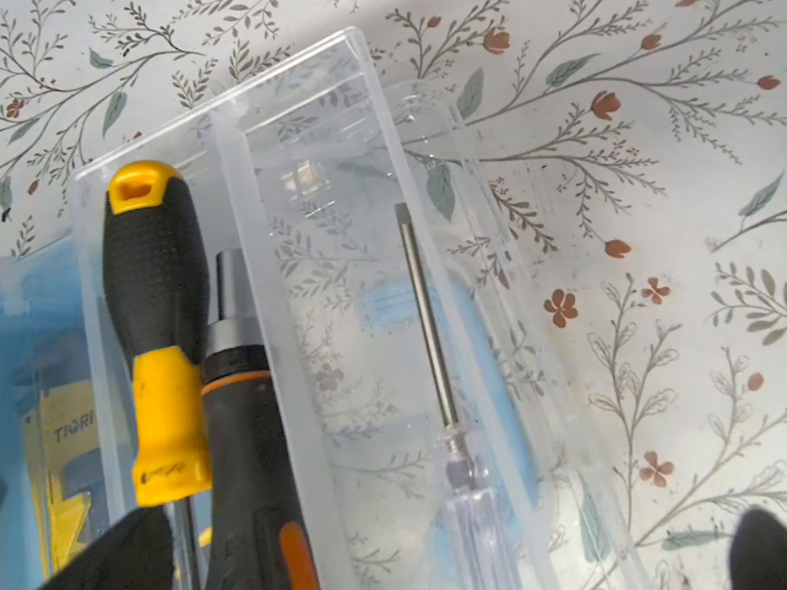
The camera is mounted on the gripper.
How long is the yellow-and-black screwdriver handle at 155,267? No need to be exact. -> 10 cm
